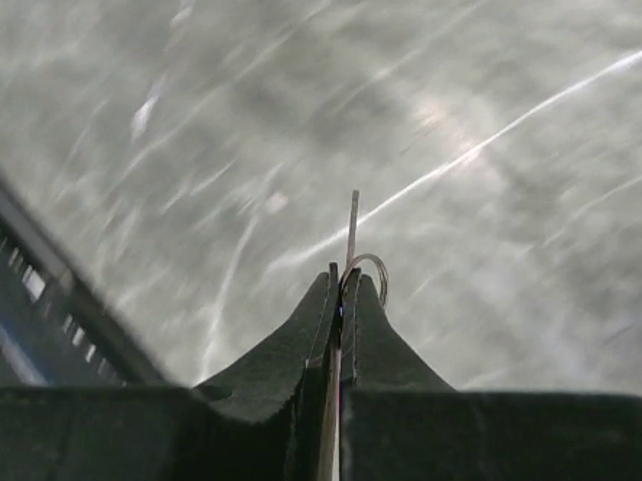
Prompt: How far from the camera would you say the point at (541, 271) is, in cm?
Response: 18.8 cm.

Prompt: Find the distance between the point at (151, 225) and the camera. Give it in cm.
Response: 29.9 cm.

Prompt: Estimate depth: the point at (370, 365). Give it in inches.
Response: 3.3 in.

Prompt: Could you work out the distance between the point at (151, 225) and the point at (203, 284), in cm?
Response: 4.3 cm.

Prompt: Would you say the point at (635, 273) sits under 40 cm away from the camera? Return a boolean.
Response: True

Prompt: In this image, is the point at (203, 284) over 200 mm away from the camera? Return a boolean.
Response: True

